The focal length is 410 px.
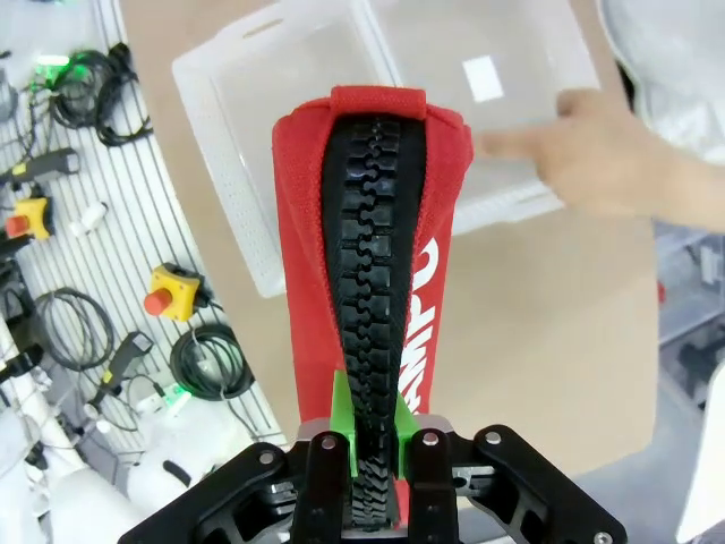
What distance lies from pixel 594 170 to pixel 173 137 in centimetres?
47.4

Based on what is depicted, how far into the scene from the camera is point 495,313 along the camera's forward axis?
51.1cm

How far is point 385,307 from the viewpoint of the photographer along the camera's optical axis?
10.2cm

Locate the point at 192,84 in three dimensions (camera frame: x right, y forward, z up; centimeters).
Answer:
(-19.4, 40.0, 21.7)

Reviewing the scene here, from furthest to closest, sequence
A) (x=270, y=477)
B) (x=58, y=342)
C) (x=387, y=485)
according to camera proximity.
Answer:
(x=58, y=342) → (x=387, y=485) → (x=270, y=477)

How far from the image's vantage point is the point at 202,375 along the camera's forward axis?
0.708m

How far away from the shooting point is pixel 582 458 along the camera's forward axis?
0.578m

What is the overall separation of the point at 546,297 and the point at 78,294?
839 millimetres

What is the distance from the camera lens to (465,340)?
526 mm

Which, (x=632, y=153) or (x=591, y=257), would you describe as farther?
(x=591, y=257)

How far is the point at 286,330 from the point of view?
0.538m

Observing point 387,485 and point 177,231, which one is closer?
point 387,485

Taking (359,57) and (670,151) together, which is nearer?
(670,151)

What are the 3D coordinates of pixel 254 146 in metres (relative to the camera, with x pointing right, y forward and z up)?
(-0.133, 0.469, 0.158)

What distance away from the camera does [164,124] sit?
466 mm

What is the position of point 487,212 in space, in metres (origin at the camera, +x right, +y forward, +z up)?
(0.129, 0.417, 0.069)

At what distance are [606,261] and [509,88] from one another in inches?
10.01

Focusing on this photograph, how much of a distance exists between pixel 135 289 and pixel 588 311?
75.4 cm

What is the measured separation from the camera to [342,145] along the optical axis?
0.103m

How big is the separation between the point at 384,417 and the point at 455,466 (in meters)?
0.024

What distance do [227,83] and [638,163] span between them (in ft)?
1.462

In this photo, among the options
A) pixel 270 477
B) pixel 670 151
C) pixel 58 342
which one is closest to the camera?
pixel 270 477

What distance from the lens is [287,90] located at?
44.6cm
